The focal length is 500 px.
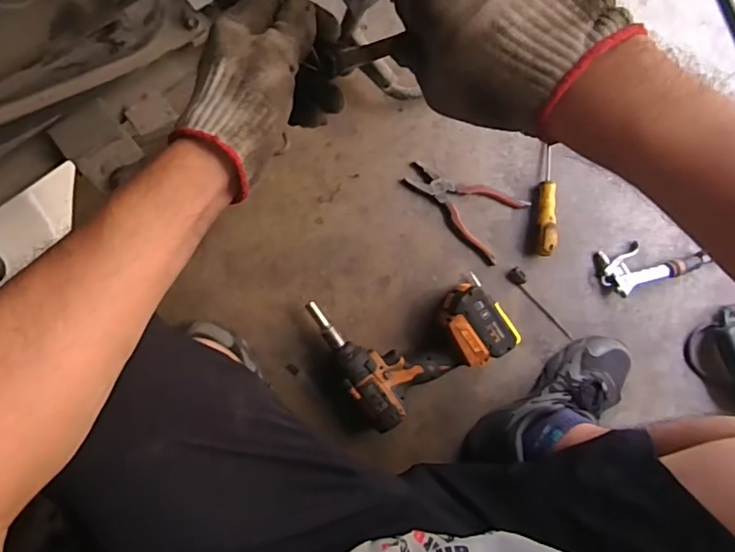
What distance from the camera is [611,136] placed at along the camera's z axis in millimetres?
238

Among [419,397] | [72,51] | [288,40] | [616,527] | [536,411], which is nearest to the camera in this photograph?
[288,40]

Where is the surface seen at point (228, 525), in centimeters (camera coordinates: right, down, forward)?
(-10.2, 18.3, 37.1)

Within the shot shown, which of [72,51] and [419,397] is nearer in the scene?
[72,51]

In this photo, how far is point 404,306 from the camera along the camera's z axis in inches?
30.89

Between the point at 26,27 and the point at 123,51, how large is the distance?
0.069m

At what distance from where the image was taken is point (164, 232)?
0.280 meters

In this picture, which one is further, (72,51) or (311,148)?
(311,148)

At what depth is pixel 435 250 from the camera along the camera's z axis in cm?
79.1

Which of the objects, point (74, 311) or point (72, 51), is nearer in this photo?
point (74, 311)

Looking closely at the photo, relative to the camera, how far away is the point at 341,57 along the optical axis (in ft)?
1.096

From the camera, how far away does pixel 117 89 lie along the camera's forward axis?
507mm

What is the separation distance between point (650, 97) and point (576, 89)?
0.031 meters

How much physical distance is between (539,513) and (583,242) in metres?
0.481

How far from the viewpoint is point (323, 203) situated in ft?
2.511

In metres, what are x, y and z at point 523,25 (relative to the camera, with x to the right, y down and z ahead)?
(0.074, -0.119, 0.240)

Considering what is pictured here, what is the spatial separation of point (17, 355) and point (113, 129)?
355 mm

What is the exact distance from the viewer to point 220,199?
309 mm

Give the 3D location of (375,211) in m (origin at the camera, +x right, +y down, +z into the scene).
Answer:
(0.012, -0.100, 0.776)

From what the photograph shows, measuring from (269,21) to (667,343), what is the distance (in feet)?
2.776

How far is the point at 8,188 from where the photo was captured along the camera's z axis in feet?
1.697

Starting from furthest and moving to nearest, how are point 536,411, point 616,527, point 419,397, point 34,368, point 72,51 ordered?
1. point 419,397
2. point 536,411
3. point 616,527
4. point 72,51
5. point 34,368

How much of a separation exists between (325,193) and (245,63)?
0.475 meters
